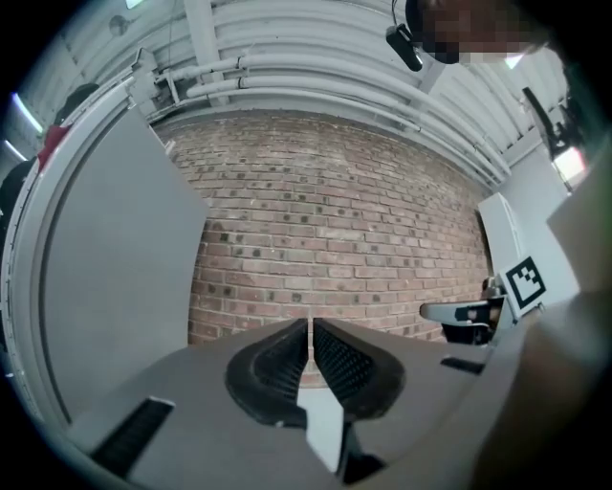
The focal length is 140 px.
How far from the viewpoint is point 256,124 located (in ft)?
2.767

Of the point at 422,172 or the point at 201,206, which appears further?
the point at 422,172

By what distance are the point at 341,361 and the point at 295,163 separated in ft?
2.870

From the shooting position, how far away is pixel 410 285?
0.629m

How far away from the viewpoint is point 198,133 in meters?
0.784

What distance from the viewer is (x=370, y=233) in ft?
2.240

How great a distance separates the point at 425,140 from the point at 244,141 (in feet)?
5.591

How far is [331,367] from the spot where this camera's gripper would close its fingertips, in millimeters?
45

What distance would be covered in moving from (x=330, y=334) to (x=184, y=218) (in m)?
0.564

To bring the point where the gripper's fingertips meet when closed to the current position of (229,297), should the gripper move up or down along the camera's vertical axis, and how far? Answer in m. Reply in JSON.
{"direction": "down", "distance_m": 0.167}

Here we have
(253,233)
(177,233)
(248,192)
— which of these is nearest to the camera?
(177,233)

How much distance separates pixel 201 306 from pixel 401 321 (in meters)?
0.916

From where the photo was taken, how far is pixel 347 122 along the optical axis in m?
0.961

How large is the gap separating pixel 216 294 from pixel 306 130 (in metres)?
1.135

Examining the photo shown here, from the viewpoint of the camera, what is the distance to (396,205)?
755 mm

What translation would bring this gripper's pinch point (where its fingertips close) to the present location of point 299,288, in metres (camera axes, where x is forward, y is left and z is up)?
(0.465, 0.040, -0.131)

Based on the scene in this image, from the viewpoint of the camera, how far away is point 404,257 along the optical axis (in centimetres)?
66.7

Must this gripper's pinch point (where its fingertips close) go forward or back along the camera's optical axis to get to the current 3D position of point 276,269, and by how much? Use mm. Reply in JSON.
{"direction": "forward", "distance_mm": 477}

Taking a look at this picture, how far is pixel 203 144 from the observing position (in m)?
0.750

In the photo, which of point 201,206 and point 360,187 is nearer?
point 201,206

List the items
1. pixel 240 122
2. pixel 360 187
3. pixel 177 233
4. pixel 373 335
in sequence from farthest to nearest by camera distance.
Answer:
pixel 240 122
pixel 360 187
pixel 177 233
pixel 373 335

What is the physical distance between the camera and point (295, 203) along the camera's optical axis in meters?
0.683

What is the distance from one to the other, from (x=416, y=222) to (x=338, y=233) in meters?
0.527

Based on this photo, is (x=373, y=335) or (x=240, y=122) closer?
(x=373, y=335)

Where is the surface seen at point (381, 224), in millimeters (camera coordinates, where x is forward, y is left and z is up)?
(705, -388, 103)

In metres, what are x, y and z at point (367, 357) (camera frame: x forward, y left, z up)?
(0.052, -0.027, -0.051)

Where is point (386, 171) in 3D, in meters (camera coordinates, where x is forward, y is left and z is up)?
(0.827, -0.528, 0.482)
